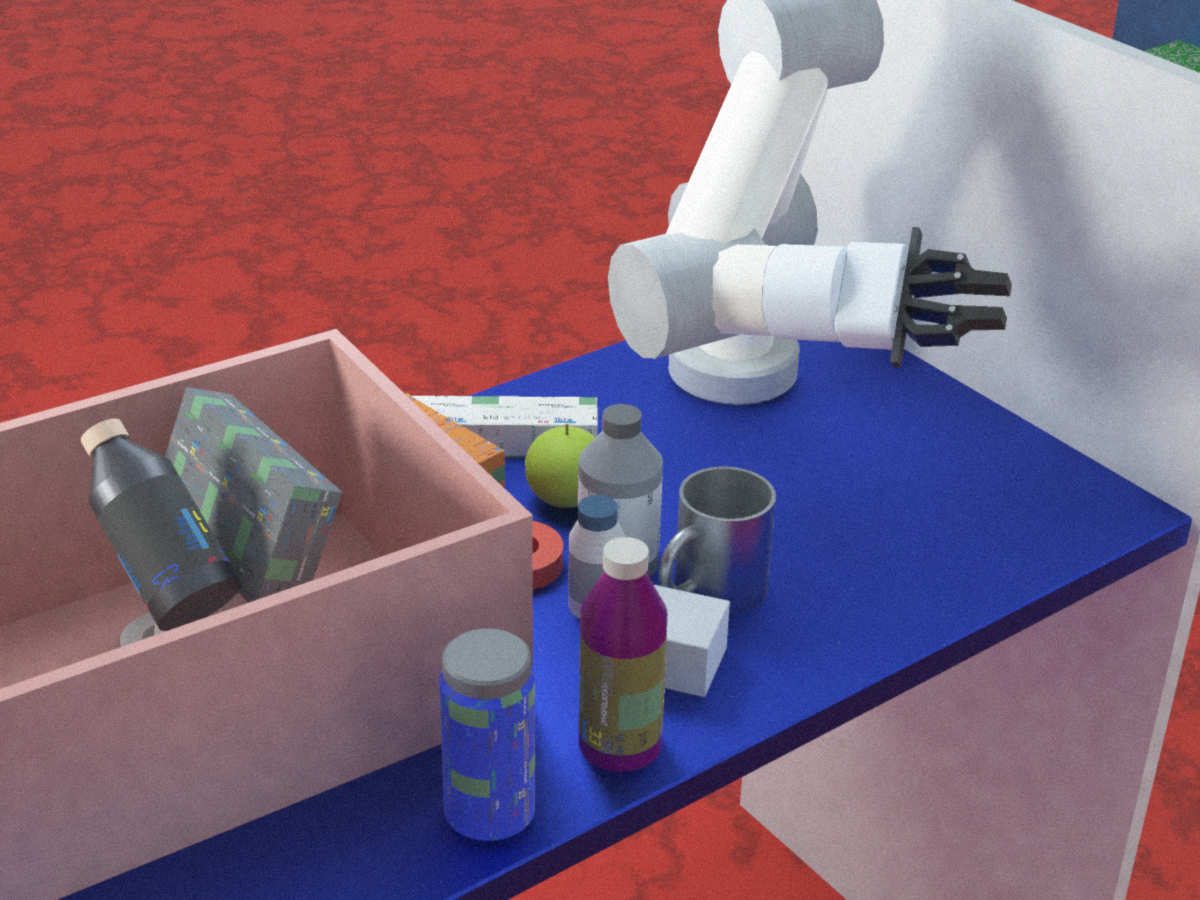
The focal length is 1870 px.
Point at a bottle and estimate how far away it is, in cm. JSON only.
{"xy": [156, 529], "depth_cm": 123.9}
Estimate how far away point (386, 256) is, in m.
3.560
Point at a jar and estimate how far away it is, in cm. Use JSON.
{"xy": [488, 734], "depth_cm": 118.9}
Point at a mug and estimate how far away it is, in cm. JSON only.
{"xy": [721, 543], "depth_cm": 141.9}
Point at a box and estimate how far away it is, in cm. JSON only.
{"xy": [252, 492], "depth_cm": 128.6}
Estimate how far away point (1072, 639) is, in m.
1.747
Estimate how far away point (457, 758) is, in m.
1.208
